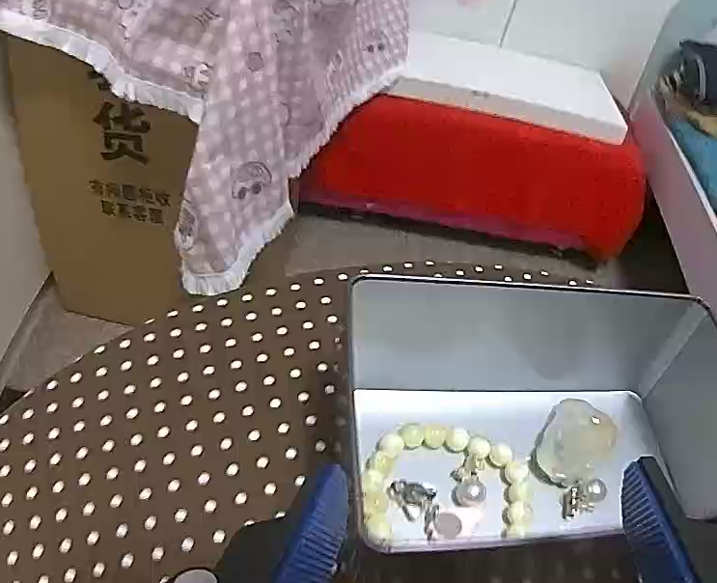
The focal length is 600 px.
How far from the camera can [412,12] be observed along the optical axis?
1383mm

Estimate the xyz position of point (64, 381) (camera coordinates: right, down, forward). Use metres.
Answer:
(-0.131, 0.037, 0.238)

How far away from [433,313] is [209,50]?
58.9cm

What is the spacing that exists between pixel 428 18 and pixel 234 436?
54.91 inches

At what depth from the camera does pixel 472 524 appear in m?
0.21

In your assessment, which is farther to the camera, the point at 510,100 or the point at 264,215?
the point at 510,100

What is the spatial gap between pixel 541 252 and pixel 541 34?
569 mm

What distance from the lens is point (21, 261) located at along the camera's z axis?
3.297 ft

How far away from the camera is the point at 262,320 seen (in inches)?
10.77

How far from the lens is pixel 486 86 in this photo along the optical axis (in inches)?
47.63

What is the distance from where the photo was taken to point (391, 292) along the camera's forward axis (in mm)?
203

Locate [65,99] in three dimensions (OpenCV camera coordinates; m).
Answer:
(-0.475, -0.297, 0.828)

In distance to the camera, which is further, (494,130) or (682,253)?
(494,130)

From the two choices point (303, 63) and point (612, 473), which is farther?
point (303, 63)

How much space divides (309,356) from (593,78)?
1.38 m

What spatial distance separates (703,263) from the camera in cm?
97.2

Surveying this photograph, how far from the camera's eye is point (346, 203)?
4.533 ft

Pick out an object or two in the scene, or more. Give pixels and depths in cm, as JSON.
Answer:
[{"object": "tin", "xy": [698, 388], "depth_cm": 21.1}, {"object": "small charms", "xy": [418, 501], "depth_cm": 21.2}]
